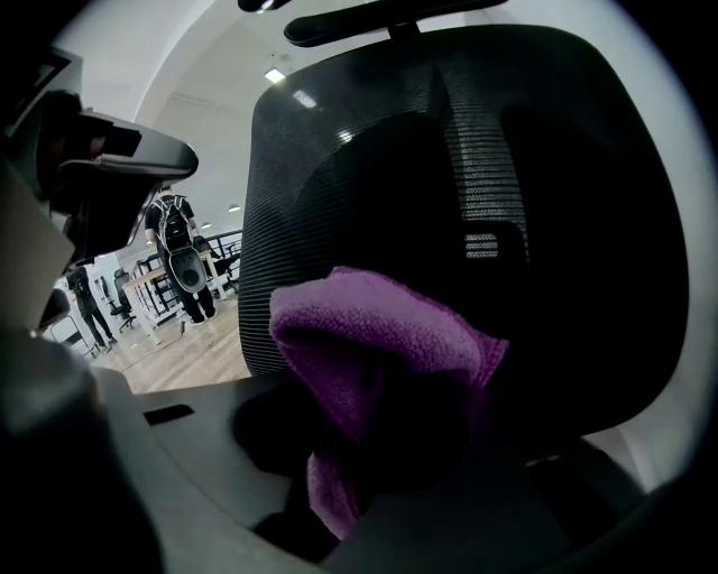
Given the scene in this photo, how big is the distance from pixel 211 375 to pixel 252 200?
1.29 meters

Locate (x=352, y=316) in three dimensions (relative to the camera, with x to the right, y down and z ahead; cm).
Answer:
(-0.2, 1.6, 8.3)

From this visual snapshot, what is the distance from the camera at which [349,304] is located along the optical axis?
0.283 feet

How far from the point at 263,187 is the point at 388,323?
0.602 feet

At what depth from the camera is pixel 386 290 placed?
0.09 m

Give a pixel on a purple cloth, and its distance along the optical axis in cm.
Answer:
(381, 349), 8.2 cm

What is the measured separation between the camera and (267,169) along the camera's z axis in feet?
0.51

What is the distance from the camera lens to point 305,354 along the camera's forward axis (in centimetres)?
8.6

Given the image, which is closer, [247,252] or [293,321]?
[293,321]

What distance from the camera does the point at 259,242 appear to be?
5.87 inches

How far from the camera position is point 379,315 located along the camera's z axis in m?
0.08

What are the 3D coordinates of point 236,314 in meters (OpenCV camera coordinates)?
(-1.368, 0.339, 1.700)

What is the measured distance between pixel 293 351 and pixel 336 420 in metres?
0.04

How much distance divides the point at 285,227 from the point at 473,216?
14.1 centimetres

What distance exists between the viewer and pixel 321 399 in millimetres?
80

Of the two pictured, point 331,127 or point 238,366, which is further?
point 238,366

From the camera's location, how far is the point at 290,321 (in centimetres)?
8.5

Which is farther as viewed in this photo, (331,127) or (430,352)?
(331,127)
